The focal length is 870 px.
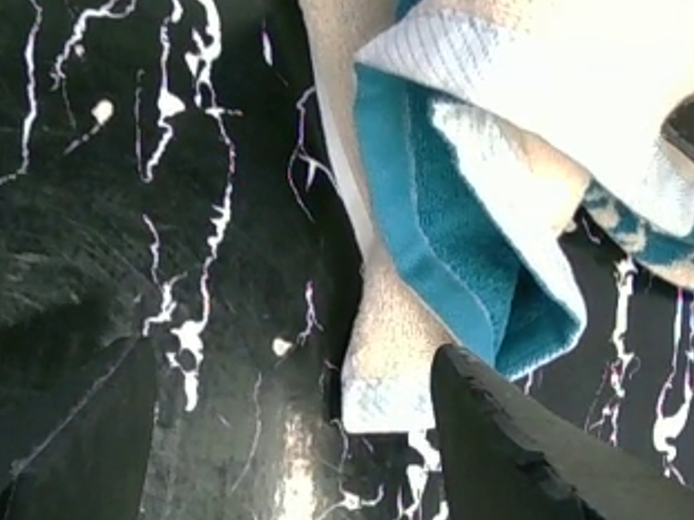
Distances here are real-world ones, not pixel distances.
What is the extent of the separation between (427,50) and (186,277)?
0.10 metres

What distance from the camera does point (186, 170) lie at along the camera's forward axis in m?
0.26

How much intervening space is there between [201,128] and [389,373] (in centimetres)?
9.5

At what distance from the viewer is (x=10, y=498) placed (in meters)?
0.08

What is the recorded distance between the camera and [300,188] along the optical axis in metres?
0.28

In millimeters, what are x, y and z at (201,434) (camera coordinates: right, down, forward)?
(-44, 52, 260)

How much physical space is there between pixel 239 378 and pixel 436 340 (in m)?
0.06

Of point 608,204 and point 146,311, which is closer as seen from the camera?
point 146,311

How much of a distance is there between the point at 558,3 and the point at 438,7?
2.8 centimetres

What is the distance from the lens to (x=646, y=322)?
0.37 meters

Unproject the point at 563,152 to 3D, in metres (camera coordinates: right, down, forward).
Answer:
(0.052, -0.026, 0.214)

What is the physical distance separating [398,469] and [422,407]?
32 millimetres

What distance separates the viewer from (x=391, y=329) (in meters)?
0.27

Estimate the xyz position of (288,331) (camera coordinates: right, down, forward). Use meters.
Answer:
(-0.019, 0.023, 0.278)

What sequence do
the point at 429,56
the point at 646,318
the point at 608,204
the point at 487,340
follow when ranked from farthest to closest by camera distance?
the point at 646,318, the point at 608,204, the point at 487,340, the point at 429,56

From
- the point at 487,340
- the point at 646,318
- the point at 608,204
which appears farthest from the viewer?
the point at 646,318

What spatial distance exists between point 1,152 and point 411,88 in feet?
0.37

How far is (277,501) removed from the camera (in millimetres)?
273

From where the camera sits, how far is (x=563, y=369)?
34.2 cm

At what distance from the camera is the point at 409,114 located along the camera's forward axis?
233mm

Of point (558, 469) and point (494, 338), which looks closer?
point (558, 469)

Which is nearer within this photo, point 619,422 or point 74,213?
point 74,213

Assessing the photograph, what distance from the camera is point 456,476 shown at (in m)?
0.13
